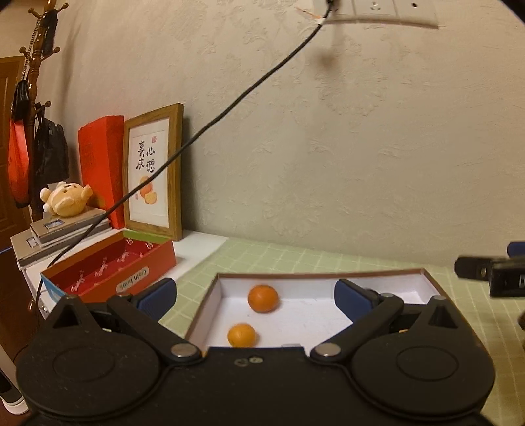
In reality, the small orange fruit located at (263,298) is 43 millimetres wide.
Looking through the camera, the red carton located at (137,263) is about 378 millimetres away.
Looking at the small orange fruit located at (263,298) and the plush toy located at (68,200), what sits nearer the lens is the small orange fruit.
